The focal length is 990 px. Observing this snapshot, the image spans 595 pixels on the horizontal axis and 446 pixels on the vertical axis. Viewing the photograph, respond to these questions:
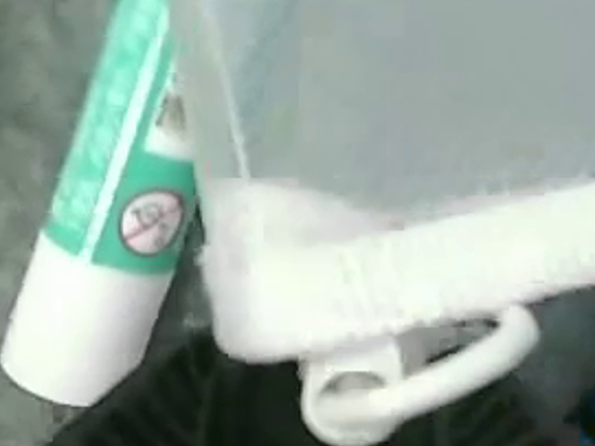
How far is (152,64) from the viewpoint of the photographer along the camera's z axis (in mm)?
137

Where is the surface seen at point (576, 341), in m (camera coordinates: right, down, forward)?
(0.046, 0.020, 0.160)

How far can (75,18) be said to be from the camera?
15.1cm

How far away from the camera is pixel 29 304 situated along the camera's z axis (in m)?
0.146

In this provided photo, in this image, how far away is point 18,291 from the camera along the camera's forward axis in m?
0.164

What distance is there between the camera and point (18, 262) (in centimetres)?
16.2

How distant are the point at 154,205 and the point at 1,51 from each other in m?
0.036

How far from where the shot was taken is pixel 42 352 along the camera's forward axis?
14.5cm

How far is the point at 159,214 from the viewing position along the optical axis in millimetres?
141

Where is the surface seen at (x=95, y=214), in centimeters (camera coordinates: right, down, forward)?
(-2.8, -0.1, 14.0)

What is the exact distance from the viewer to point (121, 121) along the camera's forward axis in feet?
0.453

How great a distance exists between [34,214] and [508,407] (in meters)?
0.085
